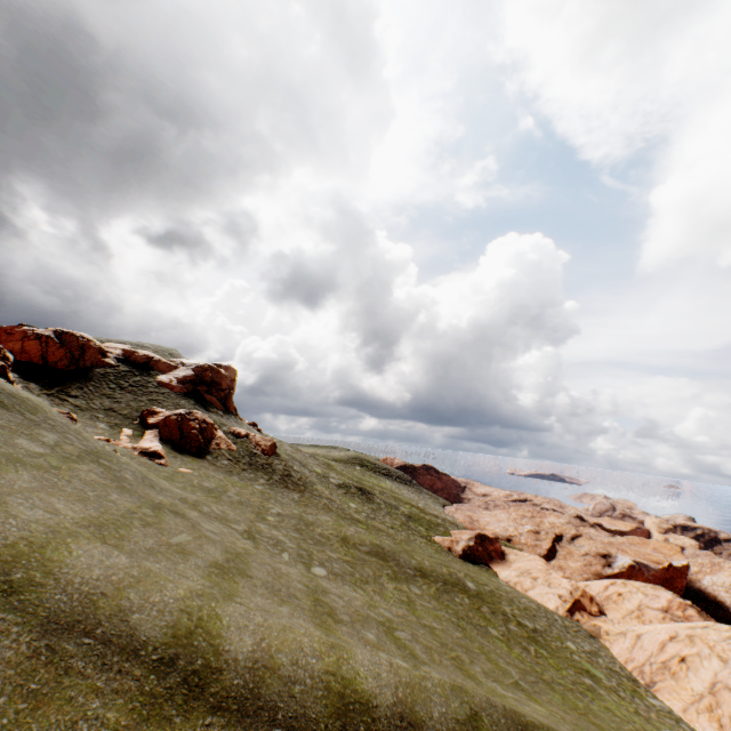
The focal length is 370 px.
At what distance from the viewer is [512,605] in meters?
27.8

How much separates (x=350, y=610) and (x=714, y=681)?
81.5ft

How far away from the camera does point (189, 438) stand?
31281 mm

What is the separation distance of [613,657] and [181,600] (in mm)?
33445

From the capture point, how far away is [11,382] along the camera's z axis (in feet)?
59.0

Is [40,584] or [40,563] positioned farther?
[40,563]

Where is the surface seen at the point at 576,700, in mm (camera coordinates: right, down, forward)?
(9838, 15650, 17062)

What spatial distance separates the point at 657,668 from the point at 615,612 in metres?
13.1

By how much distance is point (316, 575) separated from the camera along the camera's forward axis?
58.4 feet

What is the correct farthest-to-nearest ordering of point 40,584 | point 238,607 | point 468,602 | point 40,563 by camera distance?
point 468,602
point 238,607
point 40,563
point 40,584

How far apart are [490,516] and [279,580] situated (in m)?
67.5

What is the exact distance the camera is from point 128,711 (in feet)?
16.4

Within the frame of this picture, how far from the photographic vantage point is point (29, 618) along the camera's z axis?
5348 mm

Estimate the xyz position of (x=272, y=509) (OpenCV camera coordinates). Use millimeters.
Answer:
(-6701, 10402, 26312)

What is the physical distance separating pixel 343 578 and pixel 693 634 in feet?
80.9

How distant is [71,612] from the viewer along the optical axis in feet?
19.2

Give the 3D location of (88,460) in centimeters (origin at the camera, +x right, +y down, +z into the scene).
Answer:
(-1009, 347, 1331)

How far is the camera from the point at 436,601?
899 inches

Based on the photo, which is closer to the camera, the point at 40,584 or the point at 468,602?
the point at 40,584

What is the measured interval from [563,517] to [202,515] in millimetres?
85044

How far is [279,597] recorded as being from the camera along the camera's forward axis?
36.1ft

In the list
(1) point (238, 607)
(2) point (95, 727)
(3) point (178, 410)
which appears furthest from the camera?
(3) point (178, 410)

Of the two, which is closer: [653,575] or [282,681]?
[282,681]
